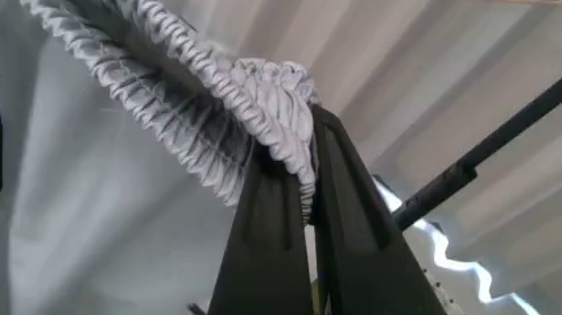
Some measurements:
Which is nearest the camera out of the surface at (465, 222) and the surface at (527, 65)? Reply in plain English.
Answer:
Of the surface at (465, 222) and the surface at (527, 65), nearest the camera position is the surface at (527, 65).
Which is nearest the camera out of the surface at (495, 268) and the surface at (529, 207)? Reply in plain English.
Answer:
Of the surface at (495, 268) and the surface at (529, 207), nearest the camera position is the surface at (529, 207).
Which is nearest the camera out of the surface at (478, 127) and the surface at (524, 34)? Reply in plain English.
Answer:
Of the surface at (478, 127) and the surface at (524, 34), nearest the camera position is the surface at (524, 34).
Please report the distance between the lens and the surface at (354, 73). Reply in plain English.
Answer:
The surface at (354, 73) lies at roughly 1.38 m from the camera.
Estimate the real-world distance between the surface at (529, 207) and the surface at (465, 222). Reply in plain English.
Answer:
A straight line from the surface at (529, 207) to the surface at (465, 222) would be 0.24 m long.
Estimate the real-world distance between the surface at (524, 34) and the surface at (478, 127). Reply in plain English.
Answer:
The vector from the surface at (524, 34) to the surface at (478, 127) has a length of 0.30 m.
